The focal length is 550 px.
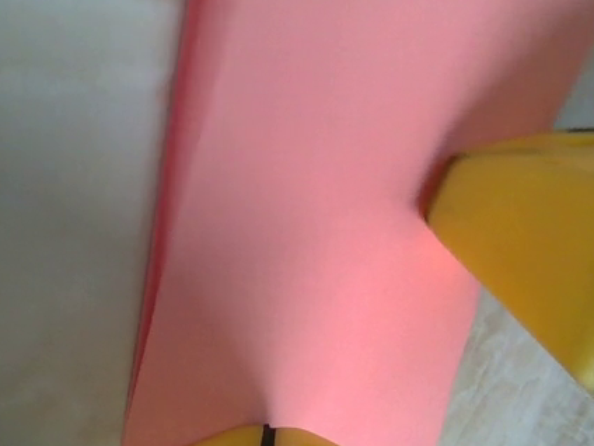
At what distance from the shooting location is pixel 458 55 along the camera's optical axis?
8.5 cm

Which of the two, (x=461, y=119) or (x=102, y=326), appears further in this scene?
(x=461, y=119)

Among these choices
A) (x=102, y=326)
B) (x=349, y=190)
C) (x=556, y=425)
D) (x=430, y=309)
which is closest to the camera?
(x=102, y=326)

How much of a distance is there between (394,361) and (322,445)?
0.029m

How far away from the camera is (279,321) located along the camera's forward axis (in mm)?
78

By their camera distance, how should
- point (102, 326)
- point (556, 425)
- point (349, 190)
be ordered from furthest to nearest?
point (556, 425) → point (349, 190) → point (102, 326)

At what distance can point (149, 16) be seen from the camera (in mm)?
51

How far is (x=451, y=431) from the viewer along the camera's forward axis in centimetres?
13.7

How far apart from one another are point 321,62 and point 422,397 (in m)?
0.081

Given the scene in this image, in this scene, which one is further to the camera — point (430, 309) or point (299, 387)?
point (430, 309)

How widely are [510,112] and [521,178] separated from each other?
0.028 m

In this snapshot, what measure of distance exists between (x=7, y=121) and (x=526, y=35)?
0.085 metres

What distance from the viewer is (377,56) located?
0.073m

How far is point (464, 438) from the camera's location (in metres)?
0.145

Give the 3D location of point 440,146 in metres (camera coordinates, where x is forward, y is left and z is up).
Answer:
(0.090, -0.023, 0.012)

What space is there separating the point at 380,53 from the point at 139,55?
0.034m

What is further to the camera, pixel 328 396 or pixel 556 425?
pixel 556 425

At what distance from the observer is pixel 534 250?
0.076m

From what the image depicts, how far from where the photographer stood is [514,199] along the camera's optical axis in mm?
80

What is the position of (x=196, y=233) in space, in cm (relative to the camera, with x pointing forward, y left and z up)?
(6.3, 1.2, -0.1)

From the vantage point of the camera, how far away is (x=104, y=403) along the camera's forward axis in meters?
0.062

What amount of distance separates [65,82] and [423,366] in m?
0.092

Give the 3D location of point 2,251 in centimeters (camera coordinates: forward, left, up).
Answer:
(4.8, 2.7, -0.3)
